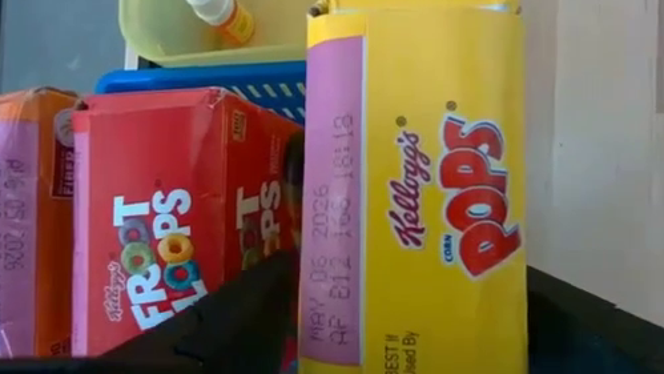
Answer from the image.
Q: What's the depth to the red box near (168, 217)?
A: 91 millimeters
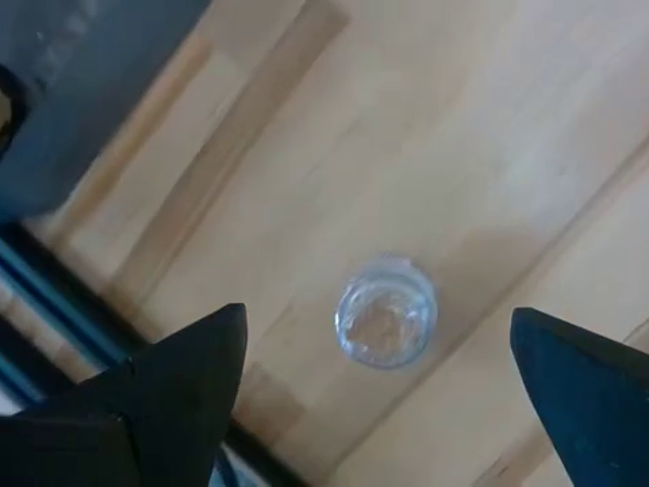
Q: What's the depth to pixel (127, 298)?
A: 258 millimeters
